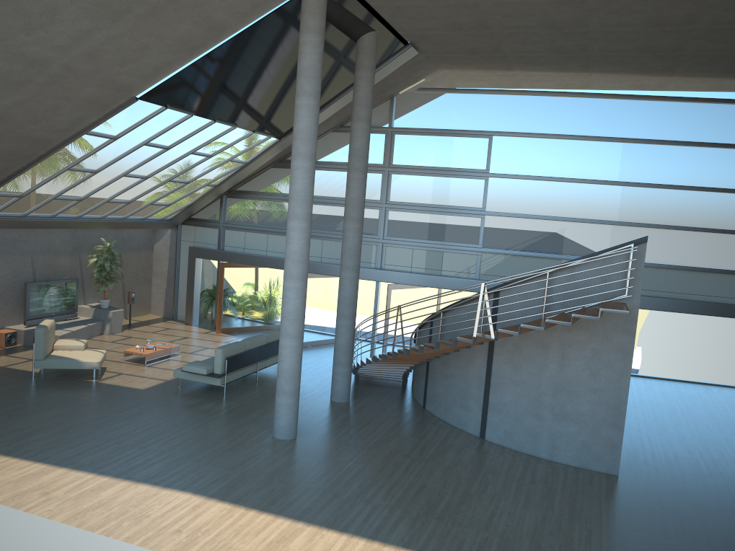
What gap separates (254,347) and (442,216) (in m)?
5.59

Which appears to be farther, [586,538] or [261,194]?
[261,194]

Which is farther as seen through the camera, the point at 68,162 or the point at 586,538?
the point at 68,162

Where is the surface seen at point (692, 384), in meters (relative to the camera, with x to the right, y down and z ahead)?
(8.19, 2.74, 16.15)

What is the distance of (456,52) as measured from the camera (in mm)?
13363

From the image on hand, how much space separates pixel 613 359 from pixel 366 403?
476 cm

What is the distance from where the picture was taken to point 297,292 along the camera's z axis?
9.87m

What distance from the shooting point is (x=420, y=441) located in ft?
34.5

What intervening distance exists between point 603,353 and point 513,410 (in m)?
1.76

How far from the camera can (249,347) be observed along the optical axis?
12.9 metres

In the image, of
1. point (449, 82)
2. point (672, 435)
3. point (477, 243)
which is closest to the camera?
point (672, 435)

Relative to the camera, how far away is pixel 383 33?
11857 mm

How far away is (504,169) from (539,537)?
9351 mm

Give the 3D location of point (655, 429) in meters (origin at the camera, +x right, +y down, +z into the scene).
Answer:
(5.46, 2.92, 12.14)

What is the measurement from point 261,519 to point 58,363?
265 inches

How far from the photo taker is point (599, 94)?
14357 mm

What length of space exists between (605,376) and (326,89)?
797cm

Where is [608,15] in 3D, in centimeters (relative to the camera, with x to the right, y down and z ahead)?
(389, -420, 1033)

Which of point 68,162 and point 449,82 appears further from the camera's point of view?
point 449,82

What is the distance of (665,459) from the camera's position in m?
10.5

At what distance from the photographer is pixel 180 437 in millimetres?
9837

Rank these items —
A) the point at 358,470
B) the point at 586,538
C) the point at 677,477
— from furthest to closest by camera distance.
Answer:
the point at 677,477
the point at 358,470
the point at 586,538

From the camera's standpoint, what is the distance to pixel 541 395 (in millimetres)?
10118
